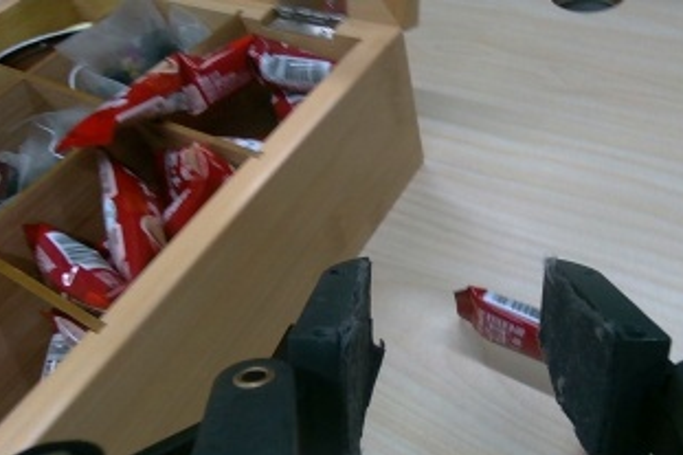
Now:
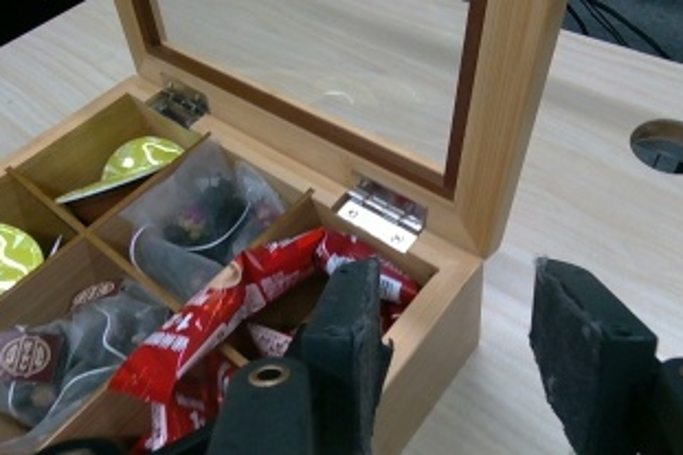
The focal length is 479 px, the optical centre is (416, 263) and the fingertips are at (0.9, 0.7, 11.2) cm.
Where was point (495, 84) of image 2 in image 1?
out of view
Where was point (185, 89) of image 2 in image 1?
out of view
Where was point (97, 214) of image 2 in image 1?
[34, 62]
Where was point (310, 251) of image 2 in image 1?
[243, 54]
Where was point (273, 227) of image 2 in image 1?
[206, 42]
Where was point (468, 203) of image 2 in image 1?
out of view
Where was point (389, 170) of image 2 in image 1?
out of view
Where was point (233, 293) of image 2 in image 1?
[171, 79]
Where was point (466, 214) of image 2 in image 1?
out of view
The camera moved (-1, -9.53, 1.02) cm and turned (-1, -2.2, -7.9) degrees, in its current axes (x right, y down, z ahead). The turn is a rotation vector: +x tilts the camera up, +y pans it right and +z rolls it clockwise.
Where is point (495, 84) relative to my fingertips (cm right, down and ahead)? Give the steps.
Match in image 1: out of view, so can't triangulate
Depth by eye ~ 13.9 cm
Right of the camera = (x - centre x) * depth / focal length = (495 - 416) * 13.9 / 479 = 2.3 cm
Down from the camera = (y - centre y) * depth / focal length = (84 - 263) * 13.9 / 479 = -5.2 cm
Offset = (right, down, depth) - fingertips = (2.3, -5.2, 13.9) - (0.9, 0.7, 11.2) = (1.4, -5.9, 2.7) cm
Would closing now pinch that exact spot? no
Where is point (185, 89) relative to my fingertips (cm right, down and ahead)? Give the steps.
Match in image 1: out of view, so can't triangulate
Depth by eye ~ 24.3 cm
Right of the camera = (x - centre x) * depth / focal length = (185 - 416) * 24.3 / 479 = -11.7 cm
Down from the camera = (y - centre y) * depth / focal length = (89 - 263) * 24.3 / 479 = -8.8 cm
Offset = (right, down, depth) - fingertips = (-11.7, -8.8, 24.3) - (0.9, 0.7, 11.2) = (-12.6, -9.5, 13.1) cm
Would closing now pinch that exact spot? no
